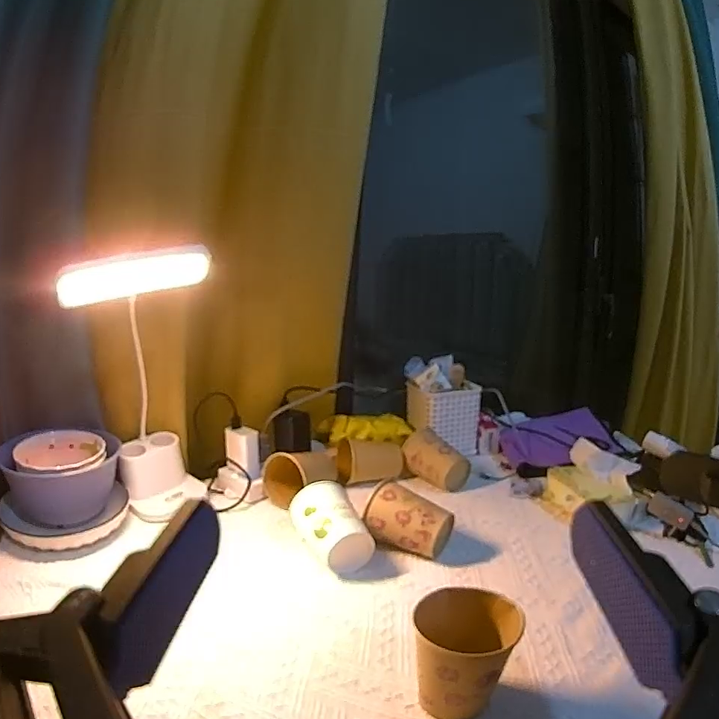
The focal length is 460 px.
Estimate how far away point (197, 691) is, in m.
0.253
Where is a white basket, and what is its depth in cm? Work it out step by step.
Position in the image: (450, 411)
Endpoints: (407, 415), (478, 418)
Apparent span = √((478 − 407)² + (418 − 415)²) = 71 px
True span ≈ 11.7 cm
Distance from the camera = focal length × true span / apparent span = 460 × 11.7 / 71 = 75.8 cm
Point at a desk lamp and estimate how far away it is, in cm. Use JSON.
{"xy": [152, 472], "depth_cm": 51.0}
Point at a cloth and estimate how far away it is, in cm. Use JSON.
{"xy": [280, 717], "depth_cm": 24.5}
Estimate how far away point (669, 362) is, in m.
1.110
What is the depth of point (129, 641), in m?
0.066
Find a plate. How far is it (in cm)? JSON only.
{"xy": [49, 539], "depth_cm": 35.6}
